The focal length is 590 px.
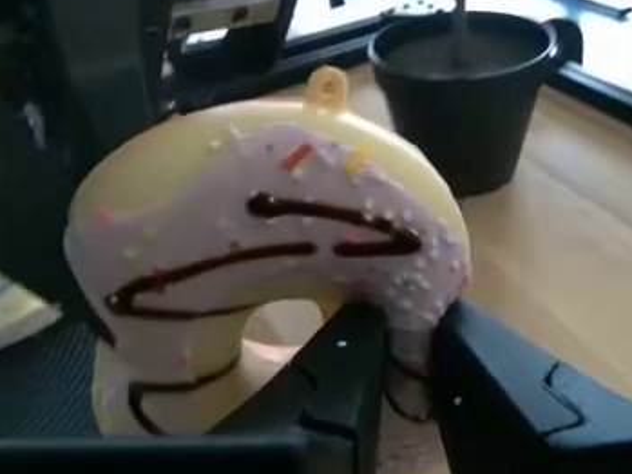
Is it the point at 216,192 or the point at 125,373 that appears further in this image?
the point at 125,373

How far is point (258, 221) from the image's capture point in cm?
8.7

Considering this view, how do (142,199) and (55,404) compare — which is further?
(55,404)

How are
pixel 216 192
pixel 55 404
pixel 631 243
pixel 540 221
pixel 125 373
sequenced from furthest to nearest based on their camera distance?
pixel 540 221, pixel 631 243, pixel 55 404, pixel 125 373, pixel 216 192

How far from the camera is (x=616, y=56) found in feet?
7.893

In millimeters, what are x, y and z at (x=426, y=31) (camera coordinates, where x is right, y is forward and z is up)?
(82, 423, 151)

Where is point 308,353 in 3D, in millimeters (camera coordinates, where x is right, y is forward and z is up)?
(-1, 78, -15)

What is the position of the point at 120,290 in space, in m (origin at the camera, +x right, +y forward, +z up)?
(-0.031, 0.096, -0.008)

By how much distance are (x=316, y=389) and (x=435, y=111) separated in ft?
1.038

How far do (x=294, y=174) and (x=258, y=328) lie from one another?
0.265 metres

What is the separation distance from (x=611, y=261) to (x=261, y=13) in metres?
0.262

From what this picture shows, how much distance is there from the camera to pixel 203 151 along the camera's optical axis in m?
0.086

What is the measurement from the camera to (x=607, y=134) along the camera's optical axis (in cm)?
44.5

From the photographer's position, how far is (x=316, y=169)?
0.274ft

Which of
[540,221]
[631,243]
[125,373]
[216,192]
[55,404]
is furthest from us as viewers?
[540,221]

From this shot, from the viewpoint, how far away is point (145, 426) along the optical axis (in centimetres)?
11.2

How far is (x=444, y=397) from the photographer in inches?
3.60

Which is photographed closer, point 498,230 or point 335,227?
point 335,227

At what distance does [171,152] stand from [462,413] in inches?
2.20

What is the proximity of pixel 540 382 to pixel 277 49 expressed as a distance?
0.508 ft

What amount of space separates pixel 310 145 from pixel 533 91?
0.321 meters

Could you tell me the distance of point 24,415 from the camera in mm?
312

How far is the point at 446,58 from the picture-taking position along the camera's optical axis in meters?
0.395
